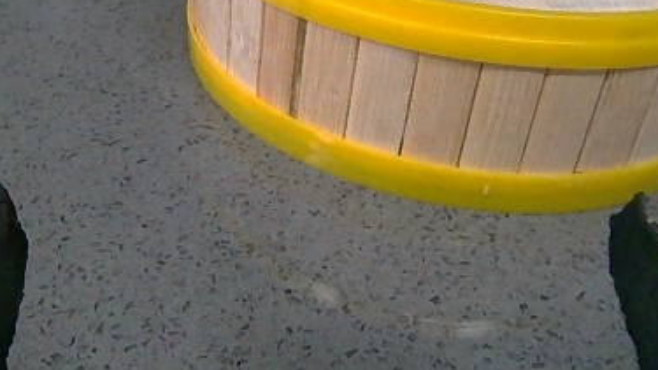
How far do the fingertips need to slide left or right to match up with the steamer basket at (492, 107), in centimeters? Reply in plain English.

Seen from the wrist camera, the steamer basket at (492, 107) is offset from the fingertips by 6.1 centimeters to the right.

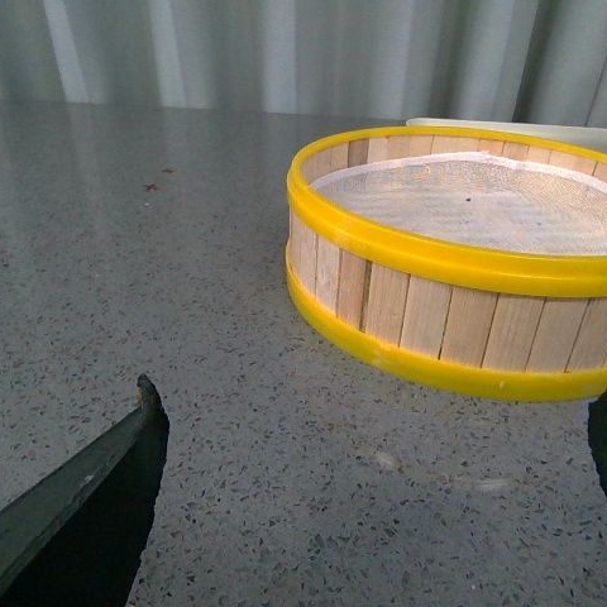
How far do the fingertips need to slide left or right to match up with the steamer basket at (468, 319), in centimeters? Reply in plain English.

Seen from the wrist camera, the steamer basket at (468, 319) is offset from the fingertips by 4.7 centimeters to the right.

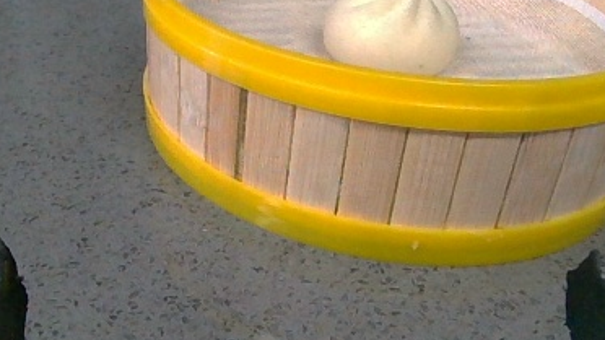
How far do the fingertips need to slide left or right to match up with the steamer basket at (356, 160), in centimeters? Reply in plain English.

Seen from the wrist camera, the steamer basket at (356, 160) is offset from the fingertips by 3.0 centimeters to the right.

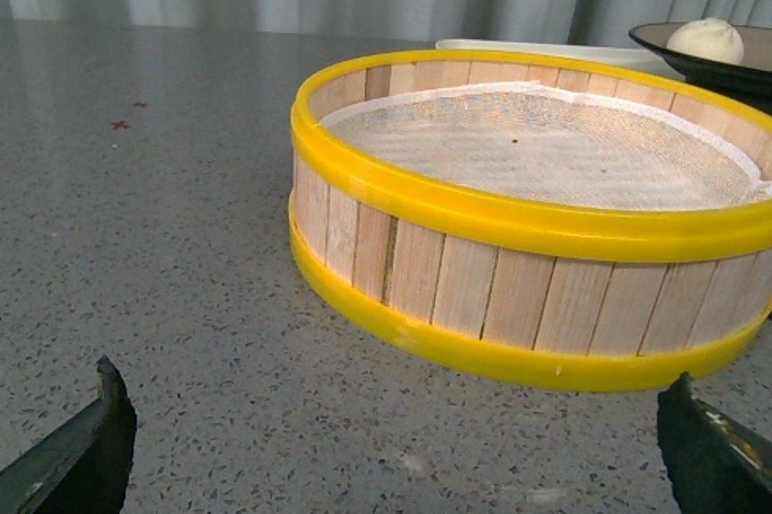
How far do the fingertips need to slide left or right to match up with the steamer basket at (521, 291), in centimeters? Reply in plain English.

Seen from the wrist camera, the steamer basket at (521, 291) is offset from the fingertips by 5.1 centimeters to the right.

